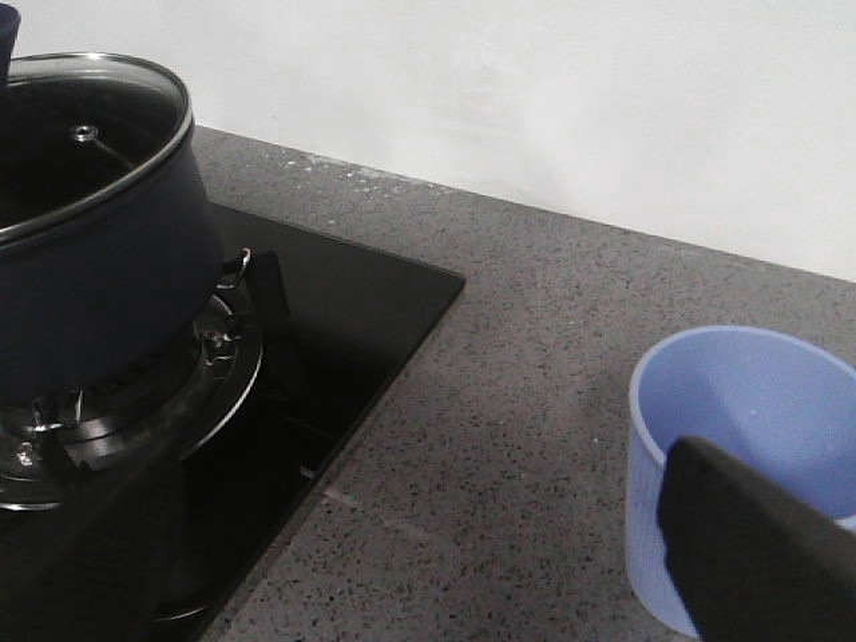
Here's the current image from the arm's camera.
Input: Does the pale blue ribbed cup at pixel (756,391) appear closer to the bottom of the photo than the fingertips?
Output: No.
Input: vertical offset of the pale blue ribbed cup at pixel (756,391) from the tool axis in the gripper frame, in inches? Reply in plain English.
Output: The gripper's vertical error to the pale blue ribbed cup at pixel (756,391), expressed in its own frame, is 1.8 in down.
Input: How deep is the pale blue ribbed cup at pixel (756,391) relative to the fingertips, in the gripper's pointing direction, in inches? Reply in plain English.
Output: 4.9 in ahead.
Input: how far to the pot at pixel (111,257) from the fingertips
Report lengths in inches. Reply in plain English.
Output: The fingertips are 7.8 in from the pot at pixel (111,257).
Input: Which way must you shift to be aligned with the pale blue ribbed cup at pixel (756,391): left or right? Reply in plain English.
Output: I'm going with right.
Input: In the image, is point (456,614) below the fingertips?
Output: Yes.
